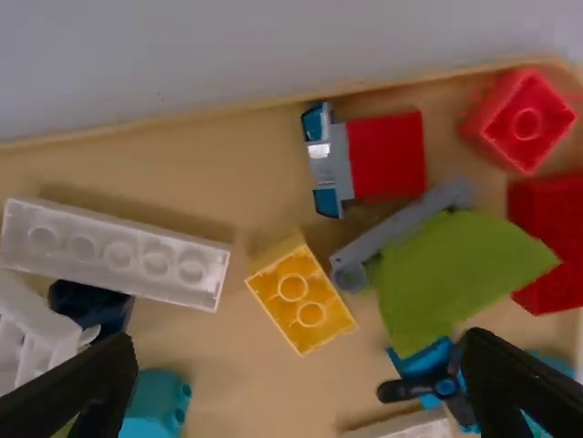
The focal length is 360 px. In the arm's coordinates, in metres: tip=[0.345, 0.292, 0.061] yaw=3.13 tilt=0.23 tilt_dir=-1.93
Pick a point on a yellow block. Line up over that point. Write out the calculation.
Yellow block: pixel (302, 302)
Where the gripper would land: (288, 263)
Gap right in the image: about 0.006 m
Gap up in the image: about -0.019 m
Image right, in the arm's axes = (cos(yaw), sin(yaw)) = (cos(3.13), sin(3.13)) = (-1.000, 0.012)
Image up, in the arm's axes = (-sin(yaw), cos(yaw)) = (-0.012, -1.000)
Move = gap right * image right + gap up * image up = 0.006 * (-1.000, 0.012) + (-0.019) * (-0.012, -1.000) = (-0.006, 0.019) m
New position = tip + move = (0.345, 0.292) + (-0.006, 0.019) = (0.339, 0.311) m
Length of the move = sqrt((-0.006)^2 + 0.019^2) = 0.01992 m
Lined up before the move (within 0.02 m)? 0.01992 < 0.02, so yes
